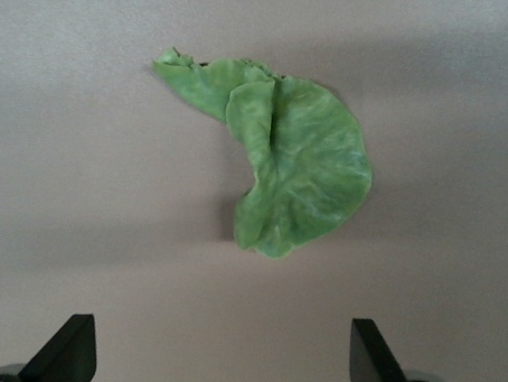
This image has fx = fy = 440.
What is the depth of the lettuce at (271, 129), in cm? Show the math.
Actual size ≈ 12.0 cm
Opposite edges: (237, 59), (323, 234)
Size in pixels = √((323 − 237)² + (234 − 59)²) = 195 px
Distance from the camera = focal length × actual size / size in pixels = 440 × 12.0 / 195 = 27.1 cm
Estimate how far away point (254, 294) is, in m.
0.293
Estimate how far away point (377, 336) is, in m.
0.135
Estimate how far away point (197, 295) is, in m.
0.293
